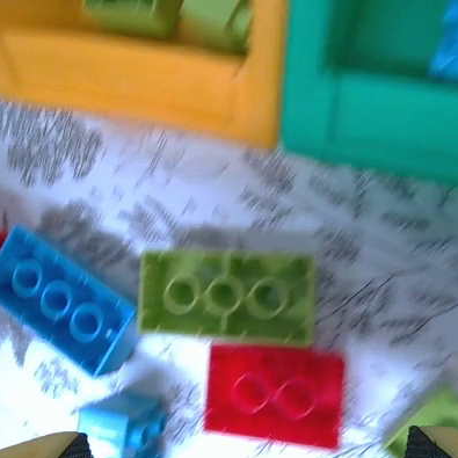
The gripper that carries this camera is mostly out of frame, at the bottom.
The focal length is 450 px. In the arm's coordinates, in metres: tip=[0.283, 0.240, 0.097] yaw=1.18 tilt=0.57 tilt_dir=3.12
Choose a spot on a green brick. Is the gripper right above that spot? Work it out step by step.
Green brick: at (226, 297)
Going straight down, the gripper lands at: (289, 398)
Offset right in the image ≈ -0.022 m
Offset up in the image ≈ 0.035 m
Image right, in the arm's axes = (cos(yaw), sin(yaw)) = (cos(1.18), sin(1.18)) = (0.381, 0.925)
Image up, in the arm's axes = (-sin(yaw), cos(yaw)) = (-0.925, 0.381)
Move = offset right × image right + offset up × image up = -0.022 × (0.381, 0.925) + 0.035 × (-0.925, 0.381) = (-0.041, -0.007) m
Target = tip + move = (0.283, 0.240) + (-0.041, -0.007) = (0.242, 0.233) m
Length of the move = √((-0.041)² + (-0.007)²) = 0.042 m
Lined up (within 0.02 m)? 0.042 ≥ 0.02, so no
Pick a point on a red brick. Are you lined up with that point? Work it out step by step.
Red brick: at (275, 393)
Going straight down, the gripper lands at: (289, 398)
Offset right in the image ≈ -0.005 m
Offset up in the image ≈ 0.001 m
Image right, in the arm's axes = (cos(yaw), sin(yaw)) = (cos(1.18), sin(1.18)) = (0.381, 0.925)
Image up, in the arm's axes = (-sin(yaw), cos(yaw)) = (-0.925, 0.381)
Move = offset right × image right + offset up × image up = -0.005 × (0.381, 0.925) + 0.001 × (-0.925, 0.381) = (-0.003, -0.004) m
Target = tip + move = (0.283, 0.240) + (-0.003, -0.004) = (0.280, 0.236) m
Length of the move = √((-0.003)² + (-0.004)²) = 0.005 m
Lined up (within 0.02 m)? 0.005 < 0.02, so yes
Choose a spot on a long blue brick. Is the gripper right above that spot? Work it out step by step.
Long blue brick: at (58, 300)
Going straight down, the gripper lands at: (289, 398)
Offset right in the image ≈ -0.092 m
Offset up in the image ≈ 0.036 m
Image right, in the arm's axes = (cos(yaw), sin(yaw)) = (cos(1.18), sin(1.18)) = (0.381, 0.925)
Image up, in the arm's axes = (-sin(yaw), cos(yaw)) = (-0.925, 0.381)
Move = offset right × image right + offset up × image up = -0.092 × (0.381, 0.925) + 0.036 × (-0.925, 0.381) = (-0.068, -0.071) m
Target = tip + move = (0.283, 0.240) + (-0.068, -0.071) = (0.215, 0.169) m
Length of the move = √((-0.068)² + (-0.071)²) = 0.098 m
Lined up (within 0.02 m)? 0.098 ≥ 0.02, so no
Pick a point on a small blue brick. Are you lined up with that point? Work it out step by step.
Small blue brick: at (122, 441)
Going straight down, the gripper lands at: (289, 398)
Offset right in the image ≈ -0.058 m
Offset up in the image ≈ -0.014 m
Image right, in the arm's axes = (cos(yaw), sin(yaw)) = (cos(1.18), sin(1.18)) = (0.381, 0.925)
Image up, in the arm's axes = (-sin(yaw), cos(yaw)) = (-0.925, 0.381)
Move = offset right × image right + offset up × image up = -0.058 × (0.381, 0.925) + (-0.014) × (-0.925, 0.381) = (-0.009, -0.059) m
Target = tip + move = (0.283, 0.240) + (-0.009, -0.059) = (0.274, 0.181) m
Length of the move = √((-0.009)² + (-0.059)²) = 0.060 m
Lined up (within 0.02 m)? 0.060 ≥ 0.02, so no
